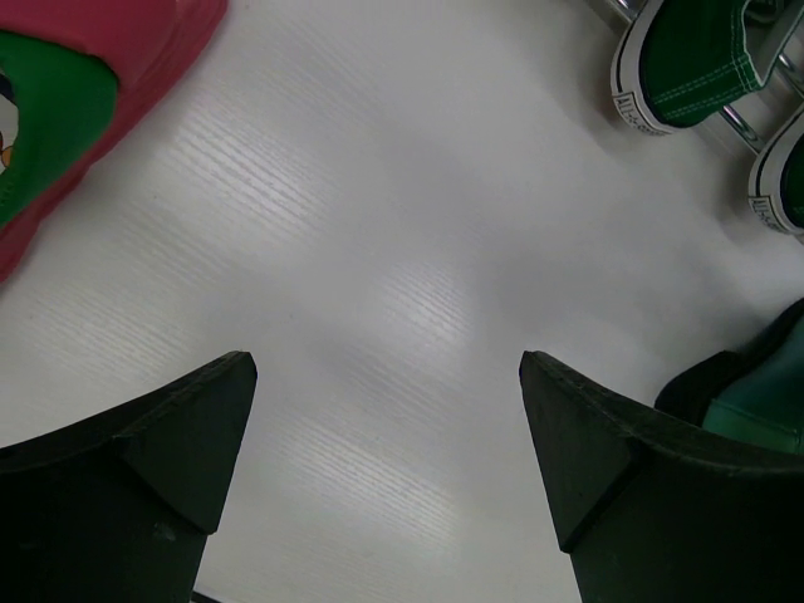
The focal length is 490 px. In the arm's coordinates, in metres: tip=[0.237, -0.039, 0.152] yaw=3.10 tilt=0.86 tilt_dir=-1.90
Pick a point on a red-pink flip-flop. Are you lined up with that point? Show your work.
Red-pink flip-flop: pixel (148, 40)
Where the gripper would land if lowered straight down: (318, 319)
Gap right in the picture ≈ -0.075 m
Gap up in the picture ≈ 0.124 m
Picture right, in the arm's axes = (cos(yaw), sin(yaw)) = (cos(3.10), sin(3.10)) = (-0.999, 0.042)
Picture up, in the arm's axes = (-sin(yaw), cos(yaw)) = (-0.042, -0.999)
Move = gap right × picture right + gap up × picture up = -0.075 × (-0.999, 0.042) + 0.124 × (-0.042, -0.999) = (0.070, -0.127) m
Target = tip + move = (0.237, -0.039) + (0.070, -0.127) = (0.307, -0.166) m
Distance to move = √(0.070² + (-0.127)²) = 0.145 m
Lined up (within 0.02 m)? 0.145 ≥ 0.02, so no
